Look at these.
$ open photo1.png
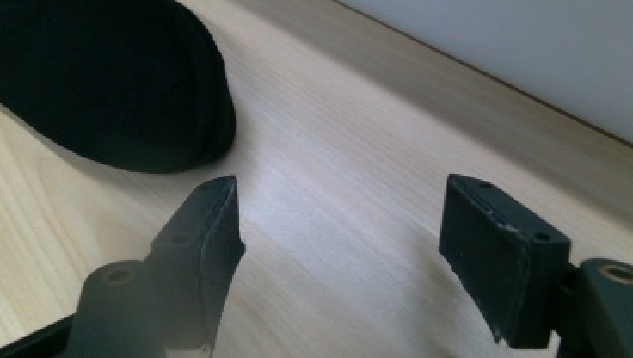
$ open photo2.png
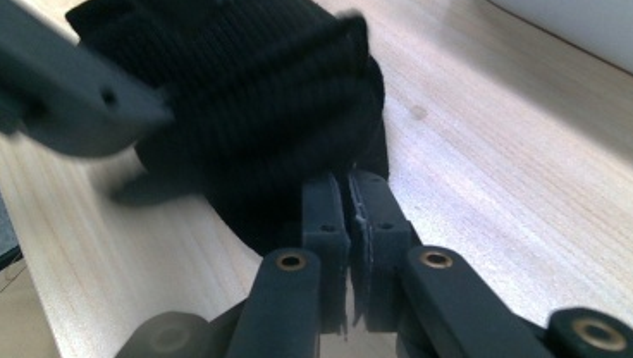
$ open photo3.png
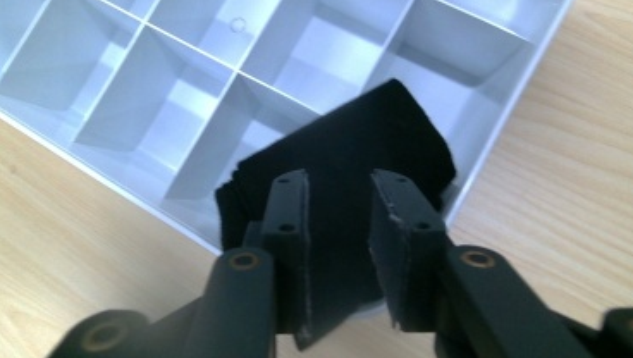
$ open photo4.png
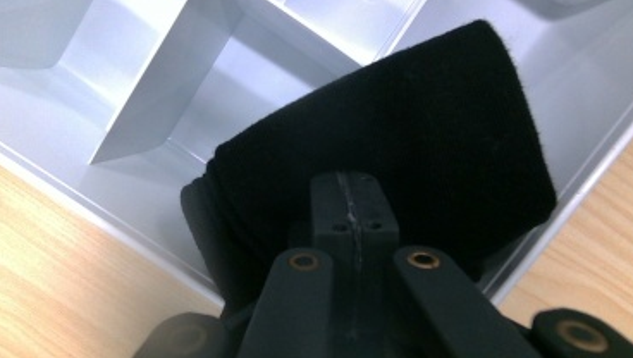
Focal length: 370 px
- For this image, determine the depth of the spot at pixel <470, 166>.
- 90 mm
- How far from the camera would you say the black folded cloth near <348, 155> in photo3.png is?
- 159 mm
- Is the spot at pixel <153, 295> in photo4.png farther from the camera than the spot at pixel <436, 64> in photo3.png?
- no
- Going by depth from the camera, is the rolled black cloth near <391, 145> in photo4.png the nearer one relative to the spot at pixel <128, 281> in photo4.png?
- yes
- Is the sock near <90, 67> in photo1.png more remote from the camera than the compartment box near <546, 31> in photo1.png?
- yes
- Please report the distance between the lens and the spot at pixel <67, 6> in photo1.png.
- 182 mm
